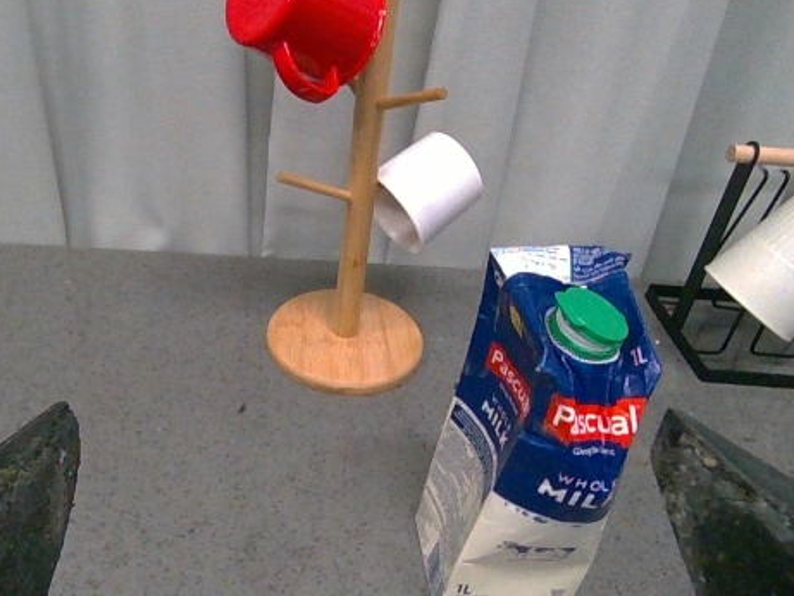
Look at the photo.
The small white cup is roughly 8.7 cm across.
The scene depth at the wooden mug tree is 56.2 cm.
The distance of the red mug at (307, 0) from the small white cup at (428, 190) is about 17.4 cm.
